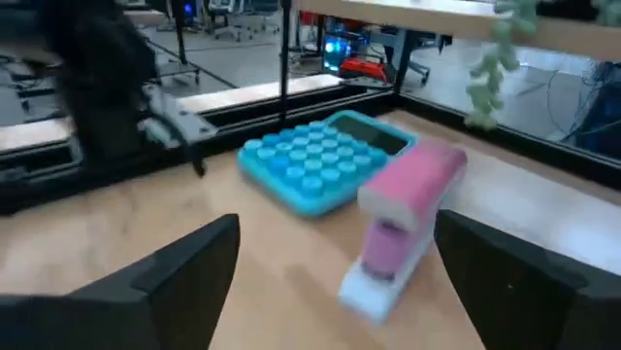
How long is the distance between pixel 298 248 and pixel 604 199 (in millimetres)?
296

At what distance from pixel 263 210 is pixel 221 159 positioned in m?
0.09

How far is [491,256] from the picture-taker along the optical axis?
76 millimetres

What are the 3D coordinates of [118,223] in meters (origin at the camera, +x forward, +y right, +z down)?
(0.220, -0.134, 0.033)

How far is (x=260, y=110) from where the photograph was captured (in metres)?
0.39

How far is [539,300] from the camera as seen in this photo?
0.06m

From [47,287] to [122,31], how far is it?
191mm

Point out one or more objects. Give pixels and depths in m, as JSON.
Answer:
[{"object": "teal calculator", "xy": [315, 160], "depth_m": 0.266}, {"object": "pink stapler", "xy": [403, 228], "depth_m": 0.153}]

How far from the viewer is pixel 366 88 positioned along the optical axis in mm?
469

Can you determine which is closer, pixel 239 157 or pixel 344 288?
pixel 344 288

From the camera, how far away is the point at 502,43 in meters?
0.16

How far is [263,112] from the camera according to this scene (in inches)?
15.45

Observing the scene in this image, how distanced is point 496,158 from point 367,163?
0.18 meters

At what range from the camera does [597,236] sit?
0.24 metres

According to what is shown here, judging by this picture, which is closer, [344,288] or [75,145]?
[344,288]

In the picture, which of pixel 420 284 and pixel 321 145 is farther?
pixel 321 145

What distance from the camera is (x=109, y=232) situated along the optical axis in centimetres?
21.1

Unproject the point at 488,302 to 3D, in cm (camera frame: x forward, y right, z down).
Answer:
(7.8, 4.5, 3.2)
